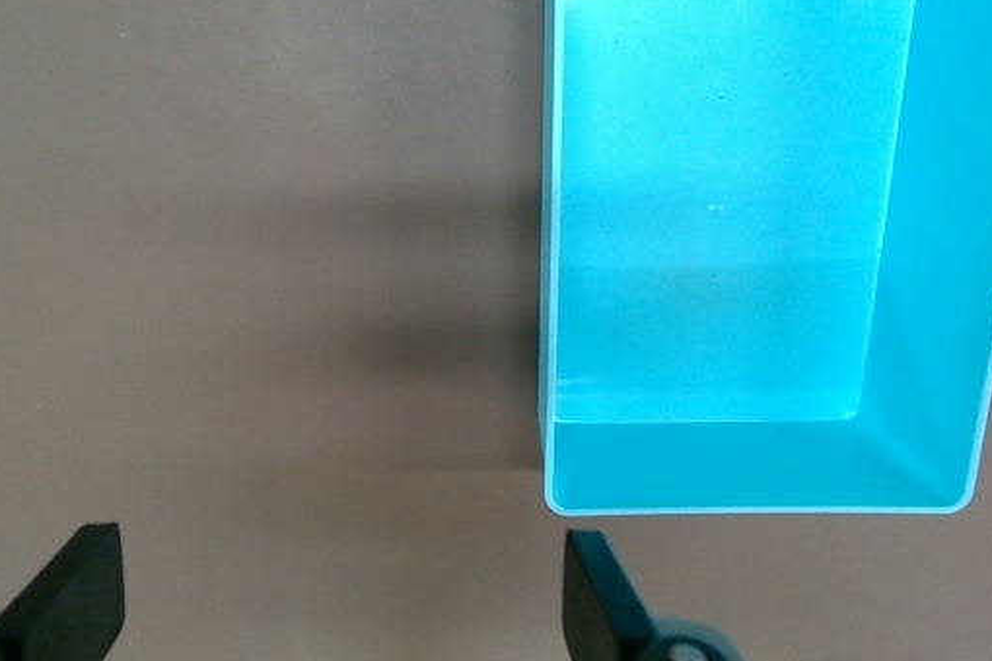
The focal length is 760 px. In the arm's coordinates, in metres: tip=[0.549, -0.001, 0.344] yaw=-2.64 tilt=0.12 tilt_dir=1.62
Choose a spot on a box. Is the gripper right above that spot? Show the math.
Box: at (946, 193)
Going straight down, the gripper lands at: (405, 248)
Gap right in the picture: about 0.313 m
Gap up in the picture: about 0.043 m
Picture right, in the arm's axes = (cos(yaw), sin(yaw)) = (cos(-2.64), sin(-2.64)) = (-0.877, -0.481)
Picture up, in the arm's axes = (-sin(yaw), cos(yaw)) = (0.481, -0.877)
Move = gap right * picture right + gap up * picture up = 0.313 * (-0.877, -0.481) + 0.043 * (0.481, -0.877) = (-0.254, -0.188) m
New position = tip + move = (0.549, -0.001) + (-0.254, -0.188) = (0.295, -0.189) m
Distance to move = sqrt((-0.254)^2 + (-0.188)^2) = 0.316 m
Lined up (within 0.02 m)? 0.316 >= 0.02, so no
